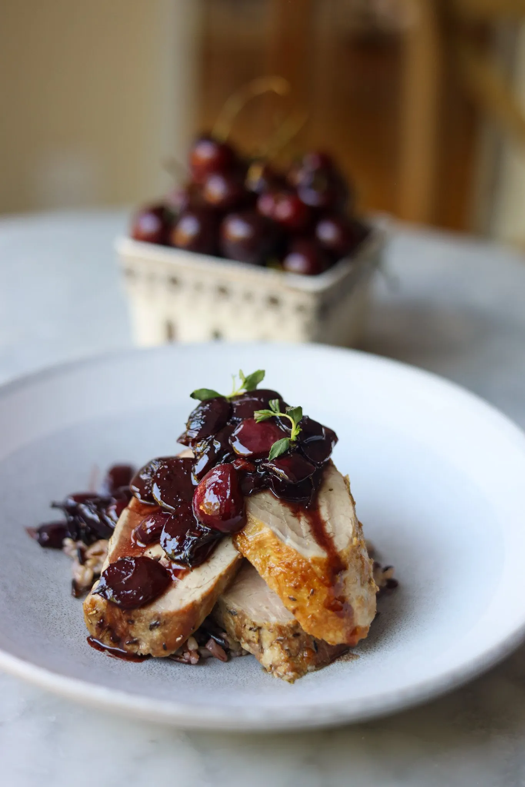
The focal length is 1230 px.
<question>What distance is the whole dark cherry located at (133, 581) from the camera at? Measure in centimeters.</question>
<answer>It's about 41.2 cm away.</answer>
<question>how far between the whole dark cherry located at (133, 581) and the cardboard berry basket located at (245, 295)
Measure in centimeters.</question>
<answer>Roughly 24.0 cm in a straight line.</answer>
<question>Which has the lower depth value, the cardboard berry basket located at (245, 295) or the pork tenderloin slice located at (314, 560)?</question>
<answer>The nearer one is the pork tenderloin slice.</answer>
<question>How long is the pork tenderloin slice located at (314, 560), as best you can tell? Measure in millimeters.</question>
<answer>58 mm or so.</answer>
